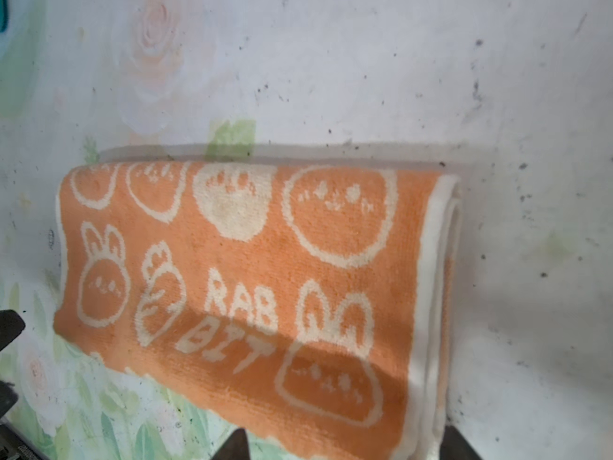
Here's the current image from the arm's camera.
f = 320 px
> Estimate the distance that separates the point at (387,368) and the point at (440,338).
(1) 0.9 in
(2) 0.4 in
(1) 0.9 in
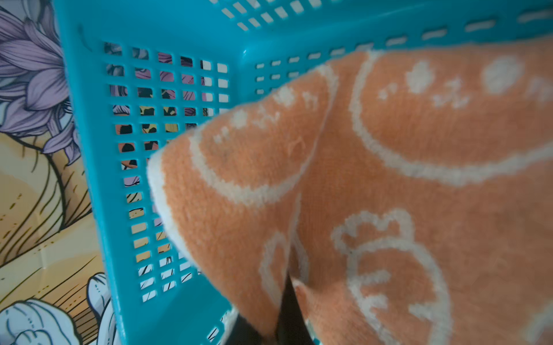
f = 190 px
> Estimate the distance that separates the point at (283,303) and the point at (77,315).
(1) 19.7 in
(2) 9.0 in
(2) 9.0 in
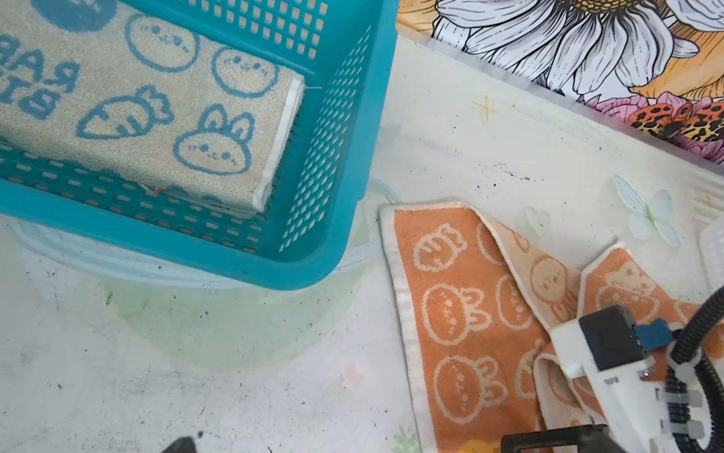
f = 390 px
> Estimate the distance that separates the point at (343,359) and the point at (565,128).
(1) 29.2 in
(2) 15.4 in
(2) 15.4 in
